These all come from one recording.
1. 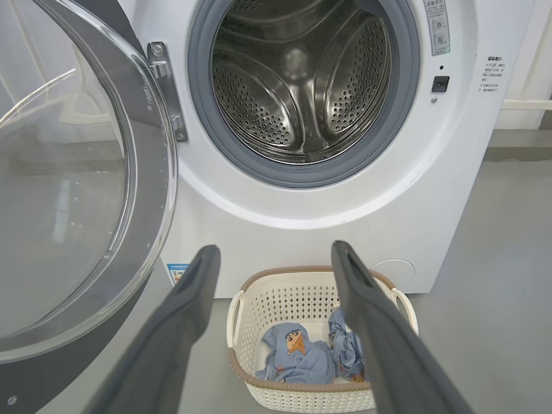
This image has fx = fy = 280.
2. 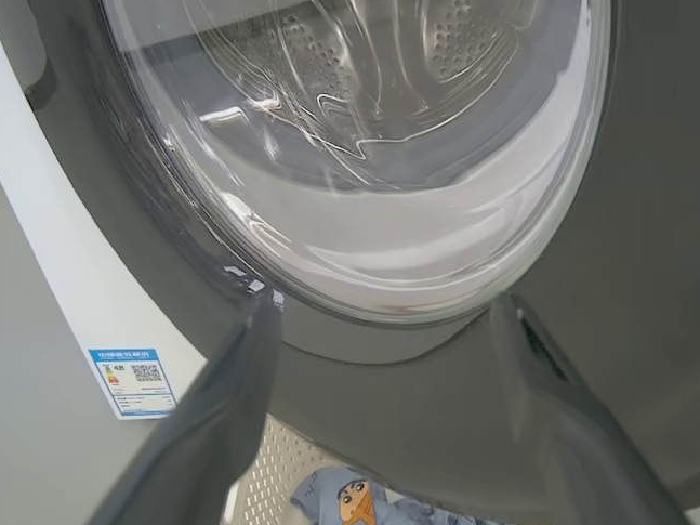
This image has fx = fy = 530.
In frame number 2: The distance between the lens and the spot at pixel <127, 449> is sixty-two centimetres.
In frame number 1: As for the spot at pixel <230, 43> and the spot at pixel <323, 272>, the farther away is the spot at pixel <323, 272>.
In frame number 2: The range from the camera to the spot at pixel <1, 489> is sixty centimetres.
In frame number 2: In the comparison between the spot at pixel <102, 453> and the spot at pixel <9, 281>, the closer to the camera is the spot at pixel <102, 453>.
